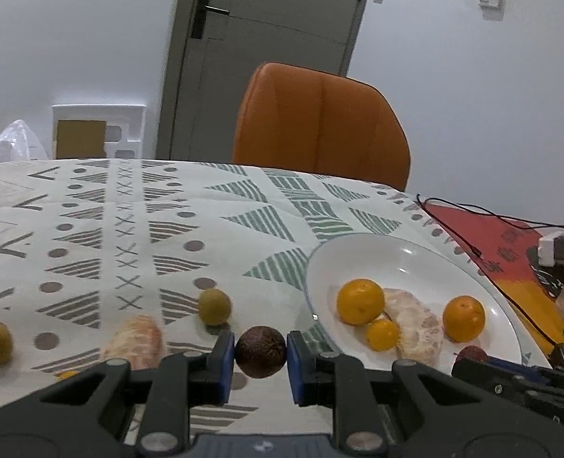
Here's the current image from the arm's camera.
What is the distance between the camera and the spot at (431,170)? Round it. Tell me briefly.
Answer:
Approximately 120 cm.
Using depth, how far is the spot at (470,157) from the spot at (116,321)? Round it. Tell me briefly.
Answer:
Roughly 113 cm in a straight line.
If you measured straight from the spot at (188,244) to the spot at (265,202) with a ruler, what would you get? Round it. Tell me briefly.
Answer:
Straight line: 14 cm.
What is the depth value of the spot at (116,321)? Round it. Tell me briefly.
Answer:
Its depth is about 22 cm.
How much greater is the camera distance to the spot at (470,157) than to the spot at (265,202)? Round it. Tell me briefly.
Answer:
by 59 cm
